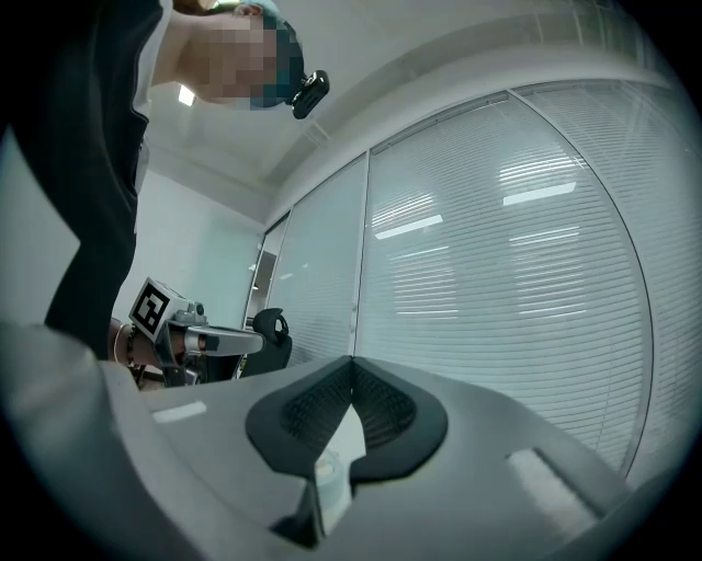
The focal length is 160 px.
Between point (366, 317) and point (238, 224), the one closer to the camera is point (366, 317).
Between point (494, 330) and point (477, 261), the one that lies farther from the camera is point (477, 261).
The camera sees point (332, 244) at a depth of 101.8 cm.
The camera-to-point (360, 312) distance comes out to 73.0 cm.
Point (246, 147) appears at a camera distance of 191.7 cm.
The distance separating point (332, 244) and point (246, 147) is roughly 256.6 cm.
